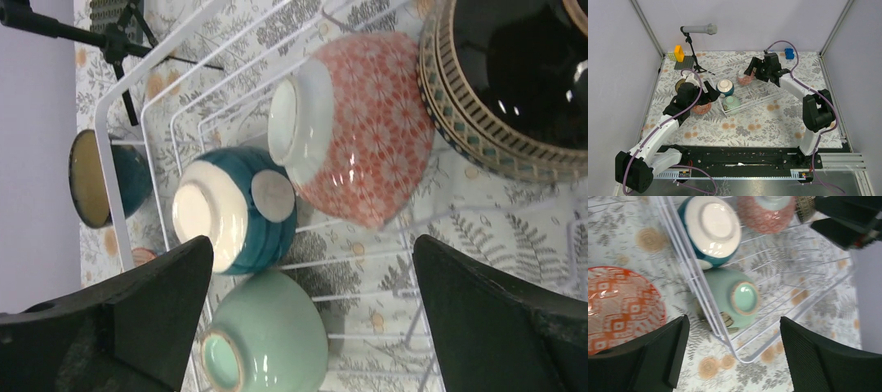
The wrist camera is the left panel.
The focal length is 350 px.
### Looking down from my wrist, is the dark brown bowl near x=537, y=73 off to my left? (Y/N)
N

### Looking down from my wrist, is the pink bowl near x=357, y=131 off to my left? (Y/N)
N

### Tell me the distance from the viewpoint to the pink bowl near x=357, y=131.
16.6 centimetres

### fingertips to the dark brown bowl near x=537, y=73, forward component along the gripper's axis only?
2.8 centimetres

